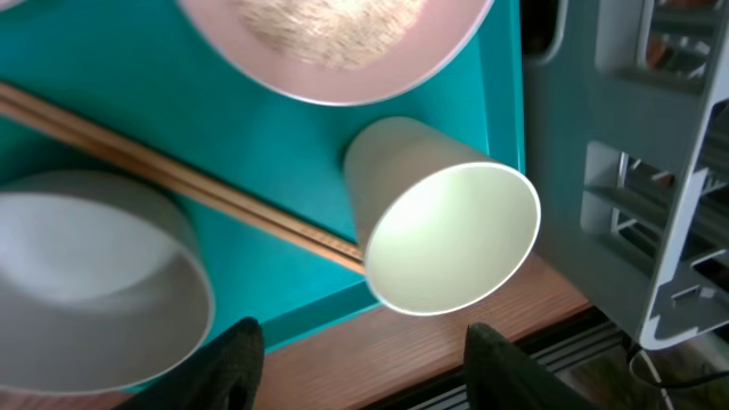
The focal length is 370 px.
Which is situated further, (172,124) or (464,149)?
(172,124)

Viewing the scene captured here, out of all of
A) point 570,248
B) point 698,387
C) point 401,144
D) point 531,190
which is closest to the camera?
point 531,190

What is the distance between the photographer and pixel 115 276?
0.210 meters

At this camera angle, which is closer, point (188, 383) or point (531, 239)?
point (188, 383)

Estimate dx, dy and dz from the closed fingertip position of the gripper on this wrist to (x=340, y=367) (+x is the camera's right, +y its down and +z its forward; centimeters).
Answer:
(-2.1, 10.5, 22.2)

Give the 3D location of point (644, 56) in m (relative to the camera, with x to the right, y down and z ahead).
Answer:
(0.115, -0.062, 0.151)

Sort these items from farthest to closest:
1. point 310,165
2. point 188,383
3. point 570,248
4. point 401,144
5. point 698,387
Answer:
point 698,387 → point 570,248 → point 310,165 → point 401,144 → point 188,383

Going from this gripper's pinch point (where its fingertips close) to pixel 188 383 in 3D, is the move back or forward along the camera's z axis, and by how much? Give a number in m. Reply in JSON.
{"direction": "back", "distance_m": 0.034}

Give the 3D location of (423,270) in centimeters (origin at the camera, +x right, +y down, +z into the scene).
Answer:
(2.8, 3.2, 18.3)

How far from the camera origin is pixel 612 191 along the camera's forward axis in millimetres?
190

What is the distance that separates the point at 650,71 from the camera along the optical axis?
14.7 cm

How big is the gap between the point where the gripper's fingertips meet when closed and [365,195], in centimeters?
7.5

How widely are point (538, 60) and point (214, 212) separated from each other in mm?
192

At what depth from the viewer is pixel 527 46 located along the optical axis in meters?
0.197

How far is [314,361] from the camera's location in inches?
12.01

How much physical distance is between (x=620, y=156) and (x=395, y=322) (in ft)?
0.657

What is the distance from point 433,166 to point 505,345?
72 mm

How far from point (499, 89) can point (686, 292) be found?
0.177m

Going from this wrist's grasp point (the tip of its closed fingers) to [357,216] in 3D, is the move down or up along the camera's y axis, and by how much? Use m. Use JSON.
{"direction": "up", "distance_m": 0.029}

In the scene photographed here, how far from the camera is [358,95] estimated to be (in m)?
0.151

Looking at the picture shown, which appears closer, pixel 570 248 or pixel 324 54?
pixel 324 54

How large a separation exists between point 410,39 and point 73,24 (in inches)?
5.47

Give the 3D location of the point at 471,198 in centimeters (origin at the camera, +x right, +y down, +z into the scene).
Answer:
(5.2, -0.4, 18.3)

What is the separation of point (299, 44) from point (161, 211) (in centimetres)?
9.7

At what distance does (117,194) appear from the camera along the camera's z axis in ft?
0.511

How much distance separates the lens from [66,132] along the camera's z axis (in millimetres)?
163

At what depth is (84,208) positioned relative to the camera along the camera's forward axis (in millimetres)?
184
